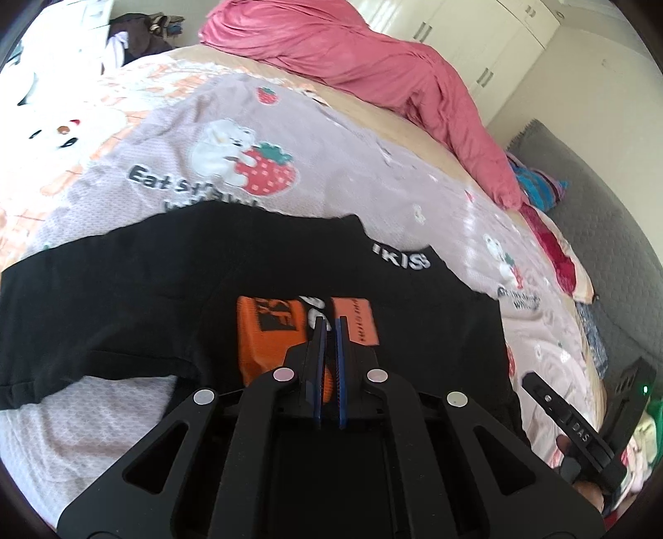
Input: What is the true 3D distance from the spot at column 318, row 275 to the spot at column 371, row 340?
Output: Approximately 77 millimetres.
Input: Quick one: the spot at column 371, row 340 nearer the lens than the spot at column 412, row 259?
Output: Yes.
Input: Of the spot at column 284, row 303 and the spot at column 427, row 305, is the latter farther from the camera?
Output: Yes.
